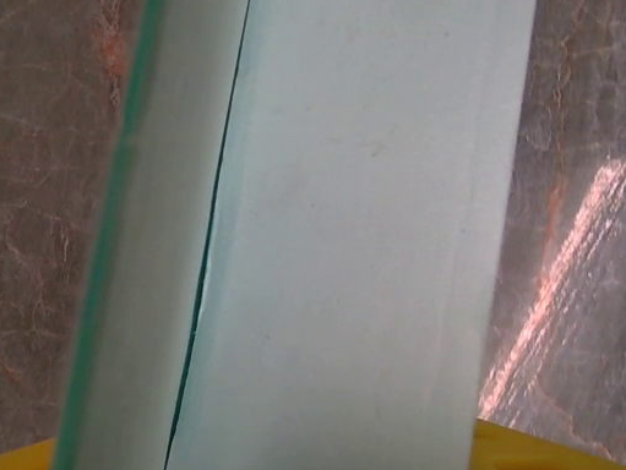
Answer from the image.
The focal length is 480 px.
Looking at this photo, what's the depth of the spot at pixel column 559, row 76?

The spot at pixel column 559, row 76 appears at a camera distance of 178mm.

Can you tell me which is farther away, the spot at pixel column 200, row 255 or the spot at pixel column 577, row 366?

Looking at the spot at pixel column 200, row 255 and the spot at pixel column 577, row 366, the one further back is the spot at pixel column 577, row 366.

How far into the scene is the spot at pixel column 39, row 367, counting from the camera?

The spot at pixel column 39, row 367 sits 173mm from the camera.

